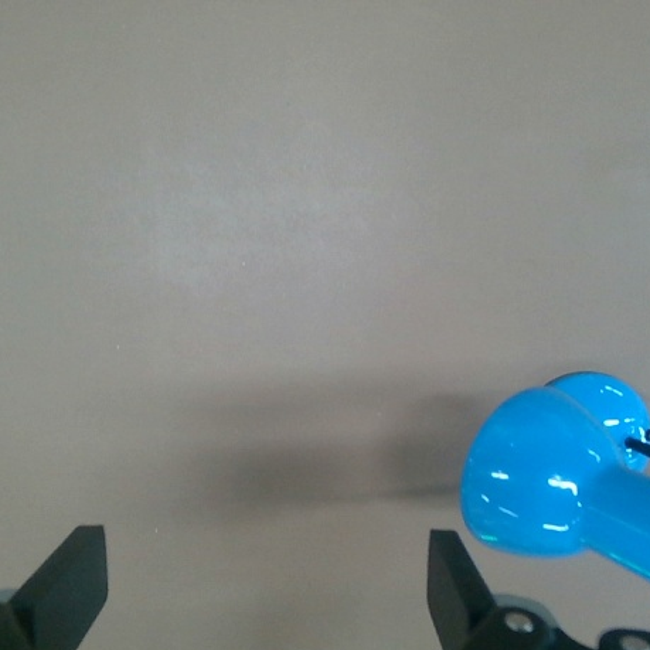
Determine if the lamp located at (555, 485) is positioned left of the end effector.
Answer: no
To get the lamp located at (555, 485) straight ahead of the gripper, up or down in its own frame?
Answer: Down.
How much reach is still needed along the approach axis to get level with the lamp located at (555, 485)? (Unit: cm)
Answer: 15 centimeters forward.
